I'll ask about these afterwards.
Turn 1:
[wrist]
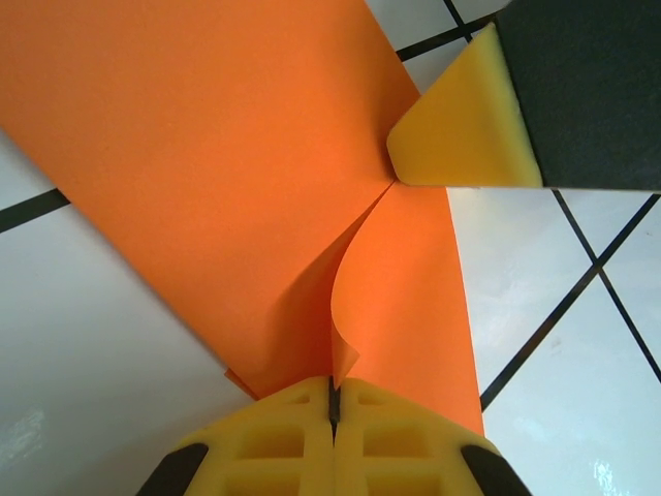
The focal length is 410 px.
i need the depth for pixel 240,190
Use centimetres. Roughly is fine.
roughly 10 centimeters
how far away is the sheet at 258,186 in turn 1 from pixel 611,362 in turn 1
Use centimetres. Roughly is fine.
roughly 14 centimeters
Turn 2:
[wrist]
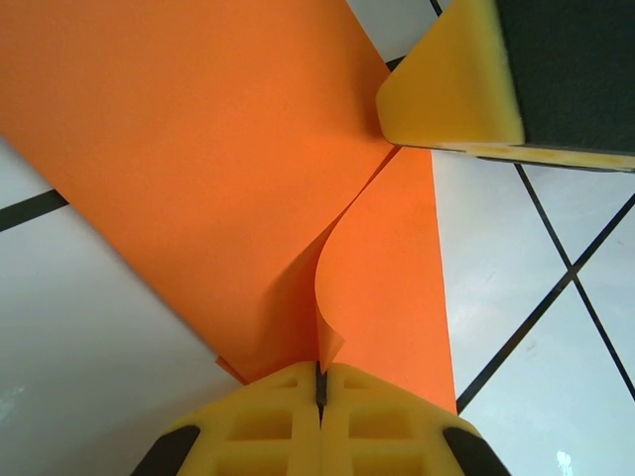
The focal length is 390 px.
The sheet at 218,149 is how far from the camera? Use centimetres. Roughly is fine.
roughly 10 centimeters
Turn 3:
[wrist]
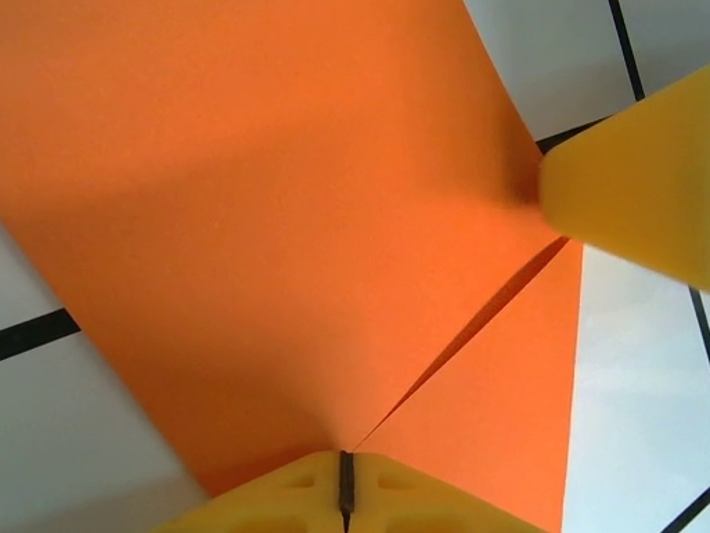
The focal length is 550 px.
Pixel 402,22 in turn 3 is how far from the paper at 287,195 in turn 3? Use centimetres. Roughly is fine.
roughly 4 centimeters
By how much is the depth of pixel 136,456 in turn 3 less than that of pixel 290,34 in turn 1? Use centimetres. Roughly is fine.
3 centimeters
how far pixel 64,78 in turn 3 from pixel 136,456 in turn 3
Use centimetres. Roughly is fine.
roughly 6 centimeters
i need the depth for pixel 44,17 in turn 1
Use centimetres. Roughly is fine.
roughly 9 centimeters
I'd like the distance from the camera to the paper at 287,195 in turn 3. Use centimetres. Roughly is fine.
roughly 10 centimeters
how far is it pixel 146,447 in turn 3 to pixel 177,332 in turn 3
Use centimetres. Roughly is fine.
roughly 2 centimeters
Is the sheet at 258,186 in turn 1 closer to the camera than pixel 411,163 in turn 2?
yes
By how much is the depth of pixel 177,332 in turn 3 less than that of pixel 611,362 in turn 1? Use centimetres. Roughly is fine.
6 centimeters
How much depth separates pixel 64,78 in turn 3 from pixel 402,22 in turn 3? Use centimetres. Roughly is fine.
roughly 3 centimeters
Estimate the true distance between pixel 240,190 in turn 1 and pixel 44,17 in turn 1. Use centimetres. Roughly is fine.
roughly 5 centimeters
